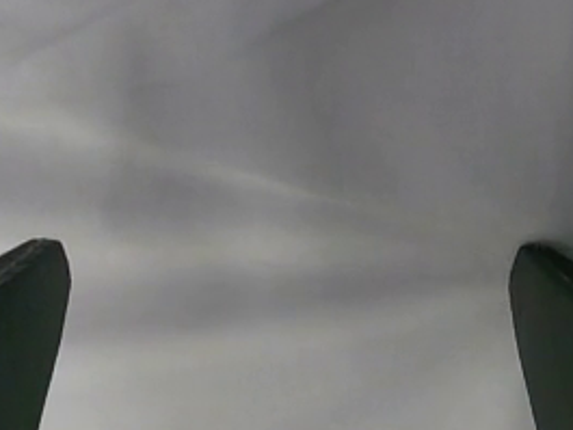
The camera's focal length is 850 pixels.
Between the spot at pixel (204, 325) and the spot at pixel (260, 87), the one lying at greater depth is the spot at pixel (204, 325).
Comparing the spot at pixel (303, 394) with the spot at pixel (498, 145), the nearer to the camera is the spot at pixel (498, 145).
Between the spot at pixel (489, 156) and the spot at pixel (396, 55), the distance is 23 mm.
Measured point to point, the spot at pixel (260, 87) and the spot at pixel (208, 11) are 16 mm apart.
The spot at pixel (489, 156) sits 140 mm from the camera.
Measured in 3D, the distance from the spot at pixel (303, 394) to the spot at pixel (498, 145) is 71 mm.
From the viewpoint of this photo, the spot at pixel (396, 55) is 138 mm away.
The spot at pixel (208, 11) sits 147 mm from the camera.
